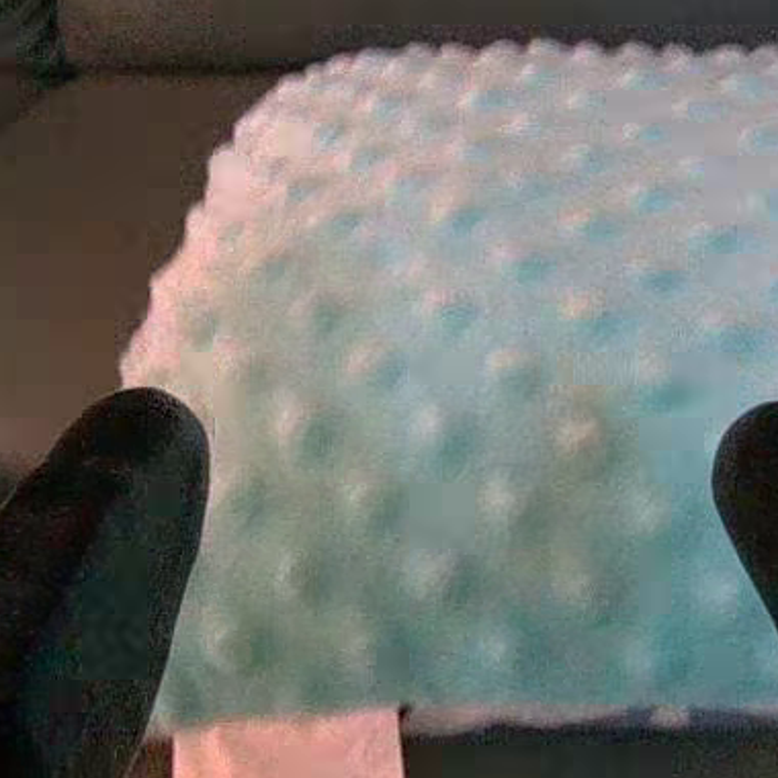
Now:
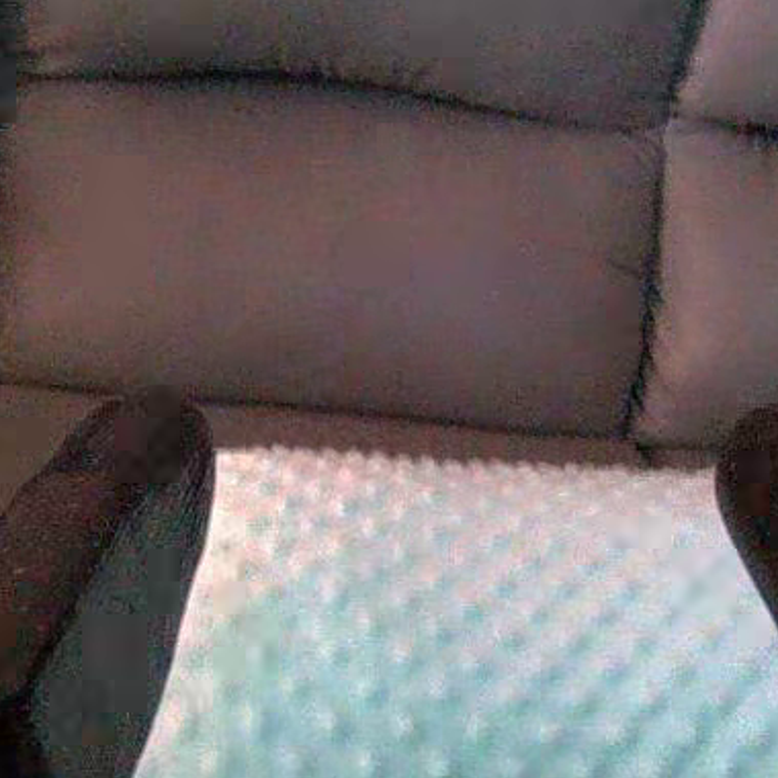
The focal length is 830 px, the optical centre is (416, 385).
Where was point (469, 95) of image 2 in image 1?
out of view
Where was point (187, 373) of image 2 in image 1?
[294, 39]
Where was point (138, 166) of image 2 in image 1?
out of view
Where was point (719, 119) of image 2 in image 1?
out of view
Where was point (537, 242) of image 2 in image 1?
out of view
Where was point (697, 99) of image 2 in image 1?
out of view
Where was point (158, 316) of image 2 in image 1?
out of view
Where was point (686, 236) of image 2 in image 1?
out of view
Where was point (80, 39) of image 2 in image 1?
out of view
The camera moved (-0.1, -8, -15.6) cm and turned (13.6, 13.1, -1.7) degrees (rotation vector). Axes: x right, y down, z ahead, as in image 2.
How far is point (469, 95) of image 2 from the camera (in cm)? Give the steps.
In image 1: out of view, so can't triangulate
Depth by eye: about 64.9 cm
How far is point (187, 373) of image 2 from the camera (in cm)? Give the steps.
In image 1: (294, 39)
Lens distortion: small
With the camera's turn undone = (294, 39) rotated by (-13.6, -13.1, 1.7) degrees = (112, 234)
Parallax in y = 234 - 373 = -139 px
Pixels from centre = 234 - 385 = -151 px
Depth = (focal length * move down - pixels from centre * move ahead) / parallax = (830 * (-8) - (-151) * (-15.6)) / (-139) = (-6640 - 2355.6) / (-139) = -8995.6 / (-139) = 64.7 cm
